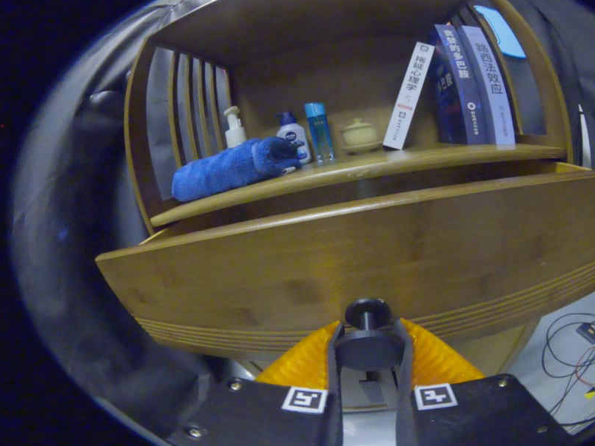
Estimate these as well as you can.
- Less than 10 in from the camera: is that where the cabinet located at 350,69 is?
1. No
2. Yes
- 1
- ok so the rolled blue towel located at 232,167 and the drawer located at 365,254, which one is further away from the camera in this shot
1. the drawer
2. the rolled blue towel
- 2
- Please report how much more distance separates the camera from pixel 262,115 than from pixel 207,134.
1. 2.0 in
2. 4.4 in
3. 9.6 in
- 2
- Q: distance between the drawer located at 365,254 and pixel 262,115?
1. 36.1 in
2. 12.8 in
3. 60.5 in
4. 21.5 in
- 4
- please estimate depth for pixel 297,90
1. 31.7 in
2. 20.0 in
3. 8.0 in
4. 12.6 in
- 2
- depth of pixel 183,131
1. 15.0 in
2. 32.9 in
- 1
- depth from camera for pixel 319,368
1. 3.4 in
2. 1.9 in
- 1
